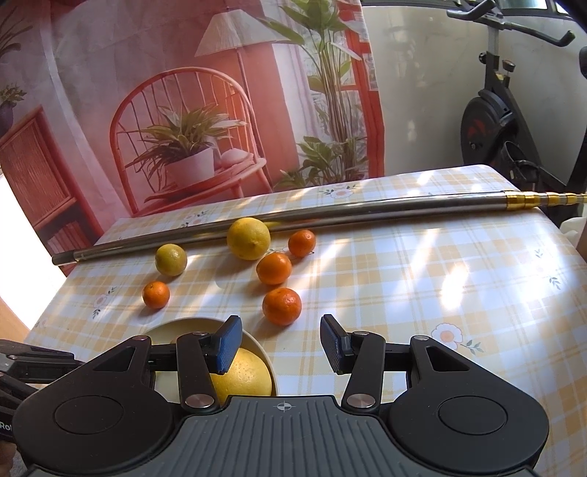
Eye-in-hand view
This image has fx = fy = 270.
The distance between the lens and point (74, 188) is 0.575 m.
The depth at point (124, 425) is 0.042 m.
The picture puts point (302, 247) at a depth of 0.331 m.
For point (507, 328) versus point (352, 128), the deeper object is point (352, 128).
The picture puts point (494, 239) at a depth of 0.275 m.
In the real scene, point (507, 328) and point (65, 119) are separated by 0.922 m, point to point.
